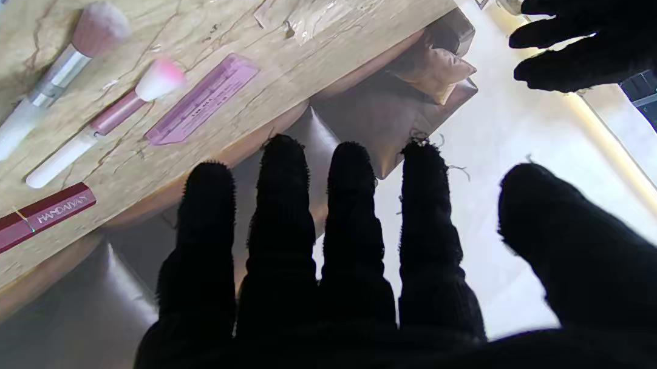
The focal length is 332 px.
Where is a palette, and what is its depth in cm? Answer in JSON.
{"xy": [202, 99], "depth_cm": 29.8}
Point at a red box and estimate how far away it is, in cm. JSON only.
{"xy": [33, 219], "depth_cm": 27.6}
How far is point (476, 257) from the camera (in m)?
0.695
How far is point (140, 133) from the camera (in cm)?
30.2
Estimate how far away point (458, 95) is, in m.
0.839
